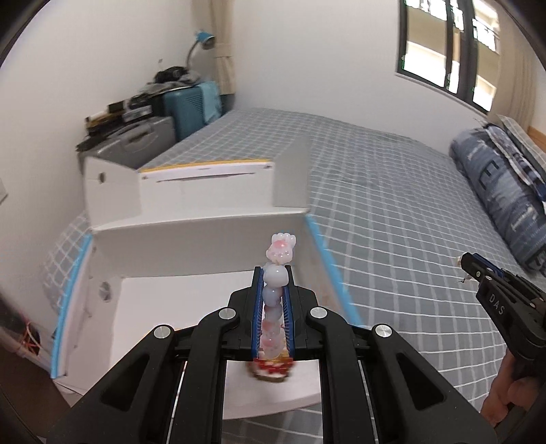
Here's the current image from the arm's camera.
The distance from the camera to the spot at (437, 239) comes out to forty-five centimetres.
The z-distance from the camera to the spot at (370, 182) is sixty-six centimetres.
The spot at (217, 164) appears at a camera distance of forty-seven centimetres.
